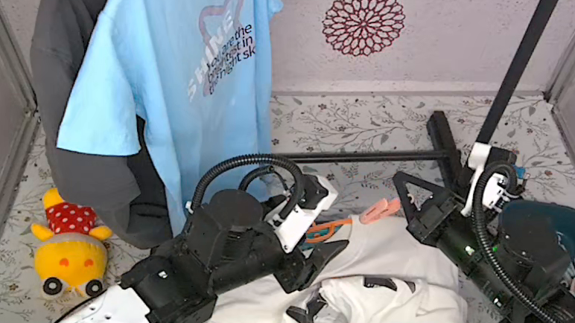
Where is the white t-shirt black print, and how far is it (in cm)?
(389, 283), 79.7 cm
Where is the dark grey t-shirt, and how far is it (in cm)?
(121, 202), 73.3 cm
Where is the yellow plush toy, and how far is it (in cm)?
(71, 253), 90.3 cm
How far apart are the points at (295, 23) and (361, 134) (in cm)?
27.0
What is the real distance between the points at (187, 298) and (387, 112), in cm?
77.8
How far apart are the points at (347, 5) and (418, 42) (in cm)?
18.2
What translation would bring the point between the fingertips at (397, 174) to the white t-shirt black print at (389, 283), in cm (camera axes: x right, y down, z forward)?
0.3, 15.9, 6.3
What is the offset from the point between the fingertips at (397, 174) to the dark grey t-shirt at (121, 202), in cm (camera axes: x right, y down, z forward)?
-36.5, 3.7, -0.1
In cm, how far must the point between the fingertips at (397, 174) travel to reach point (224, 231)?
28.6
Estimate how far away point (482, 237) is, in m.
0.549
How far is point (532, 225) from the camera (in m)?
0.569
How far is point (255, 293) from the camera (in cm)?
82.1
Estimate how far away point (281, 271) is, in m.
0.663
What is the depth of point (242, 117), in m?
0.918
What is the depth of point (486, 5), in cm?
111.4
